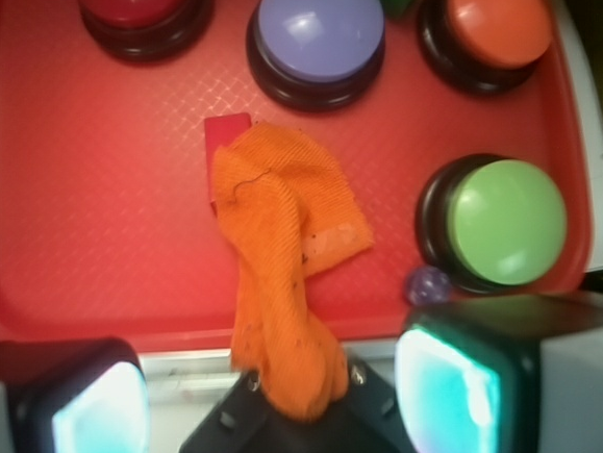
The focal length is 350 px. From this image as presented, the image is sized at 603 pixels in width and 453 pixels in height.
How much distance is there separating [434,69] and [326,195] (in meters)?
0.12

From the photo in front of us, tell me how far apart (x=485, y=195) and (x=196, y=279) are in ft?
0.60

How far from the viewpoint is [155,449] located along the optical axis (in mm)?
213

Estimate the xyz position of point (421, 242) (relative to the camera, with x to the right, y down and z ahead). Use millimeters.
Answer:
(76, 10, 222)

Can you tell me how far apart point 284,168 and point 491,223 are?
0.12 m

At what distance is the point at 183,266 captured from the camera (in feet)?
0.72

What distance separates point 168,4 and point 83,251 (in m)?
0.17

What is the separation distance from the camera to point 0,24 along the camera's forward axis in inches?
8.62

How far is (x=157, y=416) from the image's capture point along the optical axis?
8.43 inches

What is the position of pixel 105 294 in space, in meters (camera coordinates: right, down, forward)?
(-0.129, 0.044, 0.214)

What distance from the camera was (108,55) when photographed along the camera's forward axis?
0.22m

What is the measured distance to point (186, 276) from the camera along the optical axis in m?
0.22

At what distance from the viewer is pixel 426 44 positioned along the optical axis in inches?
8.87

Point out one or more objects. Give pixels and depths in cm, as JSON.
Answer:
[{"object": "cloth", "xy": [278, 240], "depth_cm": 18.5}]

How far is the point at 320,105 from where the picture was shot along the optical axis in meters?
0.22
